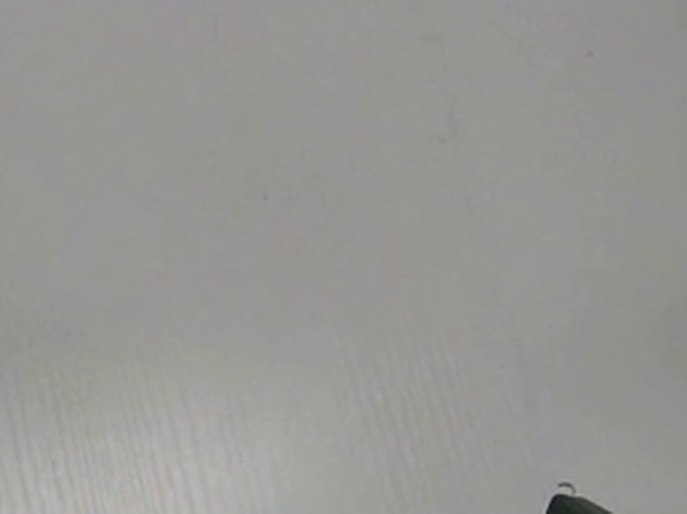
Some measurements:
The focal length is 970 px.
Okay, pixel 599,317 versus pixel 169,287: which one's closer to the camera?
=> pixel 169,287
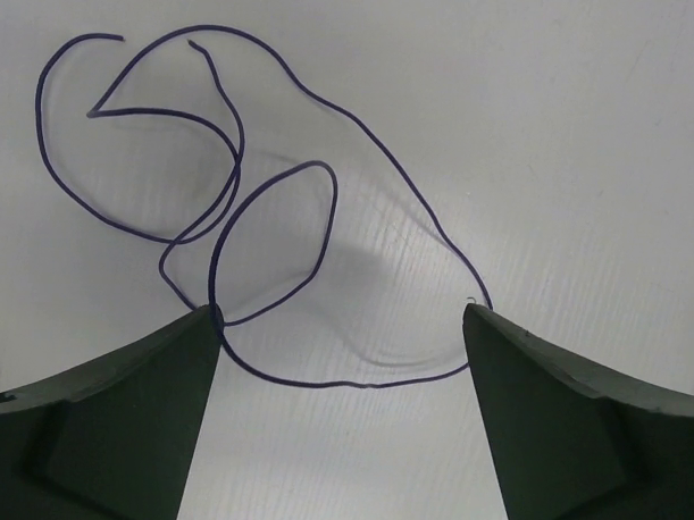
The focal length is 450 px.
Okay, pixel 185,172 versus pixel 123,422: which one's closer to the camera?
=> pixel 123,422
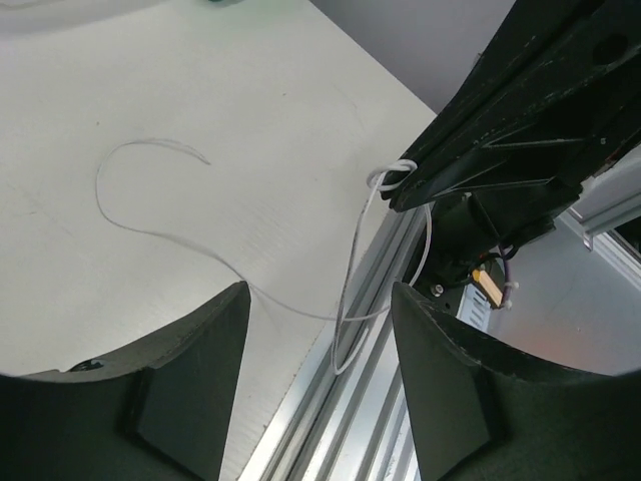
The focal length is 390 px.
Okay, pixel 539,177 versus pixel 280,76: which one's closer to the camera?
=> pixel 539,177
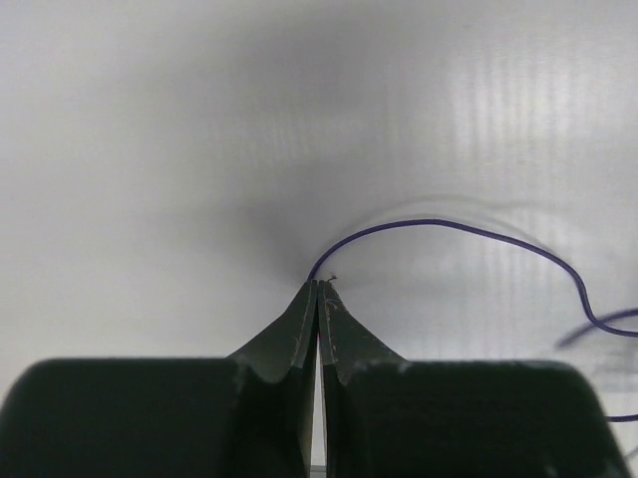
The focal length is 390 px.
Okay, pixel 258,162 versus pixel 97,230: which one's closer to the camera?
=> pixel 258,162
